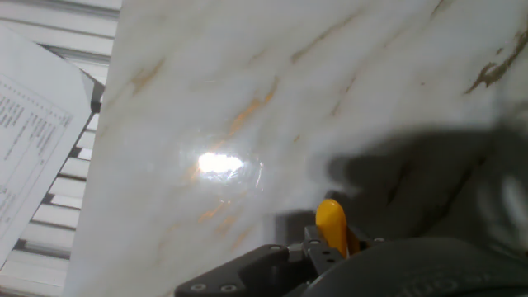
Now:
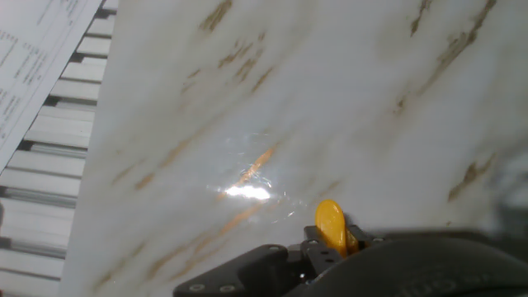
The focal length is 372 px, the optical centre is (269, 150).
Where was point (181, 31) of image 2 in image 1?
[159, 180]
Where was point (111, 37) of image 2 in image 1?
[86, 181]
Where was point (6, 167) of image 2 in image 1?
out of view
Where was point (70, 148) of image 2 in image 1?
out of view
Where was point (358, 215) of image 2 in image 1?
out of view
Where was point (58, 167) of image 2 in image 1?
out of view
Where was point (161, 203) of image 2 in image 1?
out of view
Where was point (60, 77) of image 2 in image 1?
[31, 221]
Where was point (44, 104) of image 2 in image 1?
[15, 249]
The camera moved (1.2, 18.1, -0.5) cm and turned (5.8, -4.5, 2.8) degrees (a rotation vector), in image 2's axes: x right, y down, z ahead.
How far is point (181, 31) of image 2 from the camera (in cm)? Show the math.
In image 1: (159, 180)
Lens distortion: small
Corrected for the turn = (159, 180) rotated by (-5.8, 4.5, -2.8) degrees = (191, 222)
Shift in y = 222 - 31 = 191 px
Pixels from centre = 222 - 150 = 72 px
Depth = (focal length * move down - pixels from centre * move ahead) / shift = (372 * 18.1 - 72 * (-0.5)) / 191 = (6733.2 - (-36)) / 191 = 6769.2 / 191 = 35.4 cm
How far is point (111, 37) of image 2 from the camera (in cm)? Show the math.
In image 1: (86, 181)
Lens distortion: small
Corrected for the turn = (86, 181) rotated by (-5.8, 4.5, -2.8) degrees = (121, 226)
Shift in y = 226 - 37 = 189 px
Pixels from centre = 226 - 150 = 76 px
Depth = (focal length * move down - pixels from centre * move ahead) / shift = (372 * 18.1 - 76 * (-0.5)) / 189 = (6733.2 - (-38)) / 189 = 6771.2 / 189 = 35.8 cm
